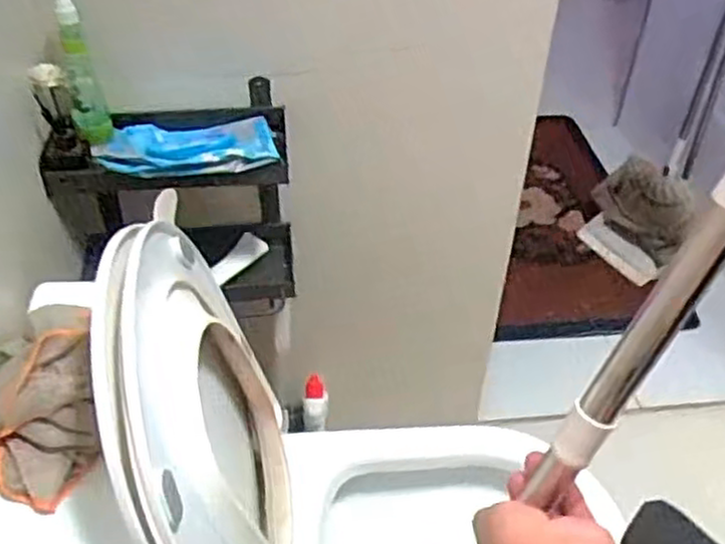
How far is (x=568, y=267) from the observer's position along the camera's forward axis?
73.67 inches

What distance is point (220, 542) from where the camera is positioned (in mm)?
626

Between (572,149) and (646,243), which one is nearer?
(646,243)

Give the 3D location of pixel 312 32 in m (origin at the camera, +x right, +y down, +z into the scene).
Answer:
(-0.084, -0.406, 1.265)

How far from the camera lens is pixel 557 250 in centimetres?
190.3

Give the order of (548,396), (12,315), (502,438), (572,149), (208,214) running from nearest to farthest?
(12,315), (502,438), (208,214), (548,396), (572,149)

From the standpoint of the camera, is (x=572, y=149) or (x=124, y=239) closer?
(x=124, y=239)

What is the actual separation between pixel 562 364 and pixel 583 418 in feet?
3.931

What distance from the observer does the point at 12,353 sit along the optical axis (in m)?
0.659

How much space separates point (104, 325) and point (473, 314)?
3.994ft

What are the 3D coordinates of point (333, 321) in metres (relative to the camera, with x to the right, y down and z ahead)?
(-0.062, 0.108, 1.621)

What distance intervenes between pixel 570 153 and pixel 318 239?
909 mm

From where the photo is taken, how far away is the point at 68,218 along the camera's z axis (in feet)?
3.166

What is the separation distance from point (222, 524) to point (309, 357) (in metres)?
1.001

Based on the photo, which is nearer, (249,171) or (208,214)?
(249,171)

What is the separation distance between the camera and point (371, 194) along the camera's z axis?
1.484 meters

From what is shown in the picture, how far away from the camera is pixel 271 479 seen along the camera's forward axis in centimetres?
82.3

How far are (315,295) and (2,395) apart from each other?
0.973m

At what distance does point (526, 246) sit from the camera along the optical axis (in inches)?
75.58

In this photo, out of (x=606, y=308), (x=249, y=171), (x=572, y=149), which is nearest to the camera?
(x=249, y=171)

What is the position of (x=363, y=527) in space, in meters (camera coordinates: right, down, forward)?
(0.001, 0.363, 1.060)

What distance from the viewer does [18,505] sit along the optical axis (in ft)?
1.998

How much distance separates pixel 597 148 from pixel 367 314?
0.992 meters
